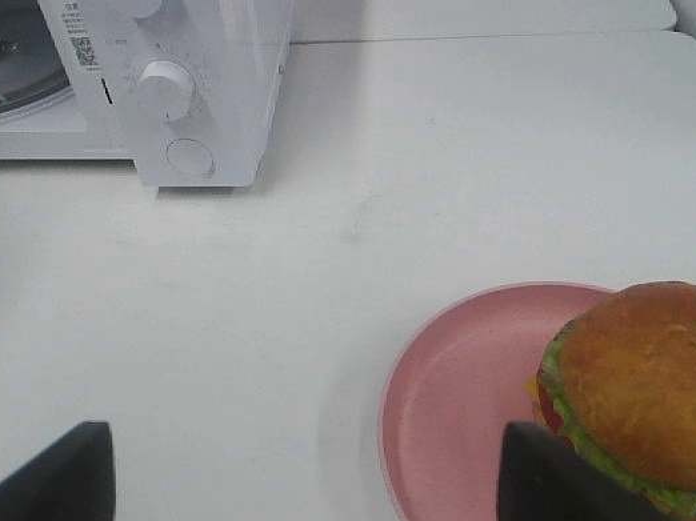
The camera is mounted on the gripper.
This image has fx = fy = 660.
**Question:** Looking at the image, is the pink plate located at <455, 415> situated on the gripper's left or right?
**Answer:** right

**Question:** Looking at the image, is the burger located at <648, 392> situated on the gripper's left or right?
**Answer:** right

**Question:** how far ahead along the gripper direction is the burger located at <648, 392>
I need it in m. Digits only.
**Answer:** 0.134

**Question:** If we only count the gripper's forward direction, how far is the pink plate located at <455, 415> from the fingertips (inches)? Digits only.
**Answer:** 9.1

